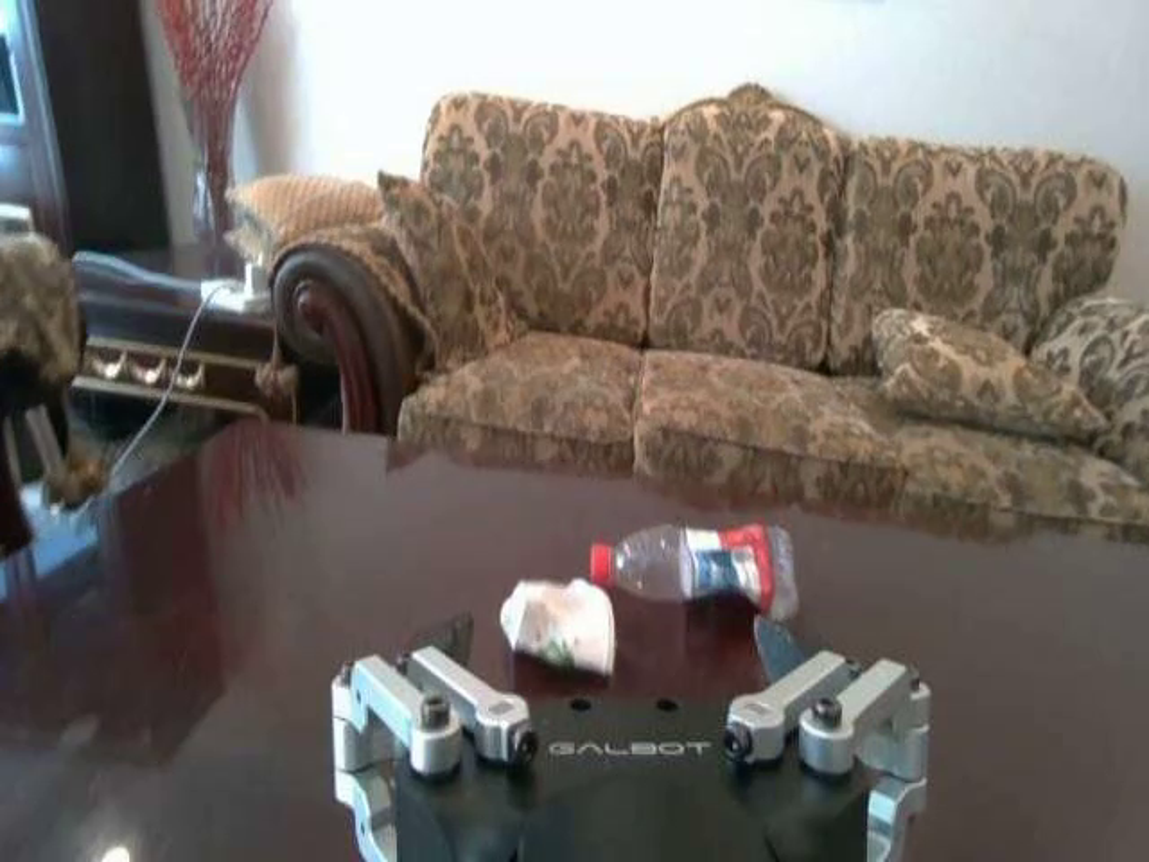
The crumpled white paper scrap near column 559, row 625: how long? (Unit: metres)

0.107 metres.

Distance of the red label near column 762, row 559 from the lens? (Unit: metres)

Close to 0.633 metres.

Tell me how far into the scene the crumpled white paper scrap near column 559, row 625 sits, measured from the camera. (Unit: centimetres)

Depth: 53.6 centimetres.

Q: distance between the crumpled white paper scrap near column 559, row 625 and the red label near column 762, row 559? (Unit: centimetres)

About 23.9 centimetres, straight-line.

